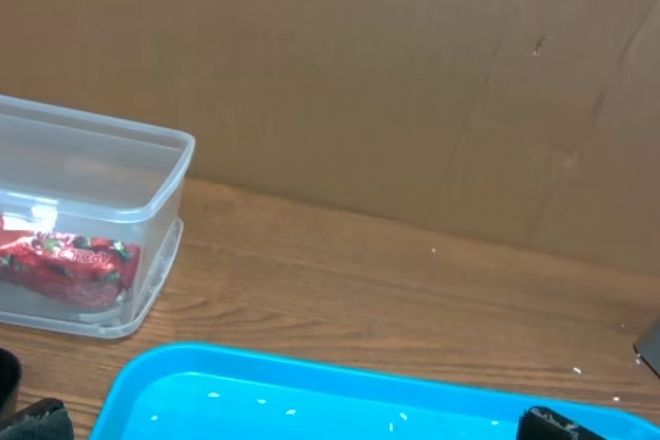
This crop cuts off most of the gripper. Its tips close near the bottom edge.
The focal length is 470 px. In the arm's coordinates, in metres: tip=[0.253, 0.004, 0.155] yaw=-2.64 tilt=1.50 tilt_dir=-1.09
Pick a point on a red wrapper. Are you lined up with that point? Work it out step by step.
Red wrapper: pixel (79, 268)
Spot straight below the gripper: below the image
Gap right in the image ≈ -0.120 m
Gap up in the image ≈ 0.196 m
Image right, in the arm's axes = (cos(yaw), sin(yaw)) = (cos(-2.64), sin(-2.64)) = (-0.877, -0.481)
Image up, in the arm's axes = (-sin(yaw), cos(yaw)) = (0.481, -0.877)
Move = gap right × image right + gap up × image up = -0.120 × (-0.877, -0.481) + 0.196 × (0.481, -0.877) = (0.200, -0.114) m
New position = tip + move = (0.253, 0.004) + (0.200, -0.114) = (0.453, -0.110) m
Length of the move = √(0.200² + (-0.114)²) = 0.230 m
Lined up (within 0.02 m)? 0.230 ≥ 0.02, so no
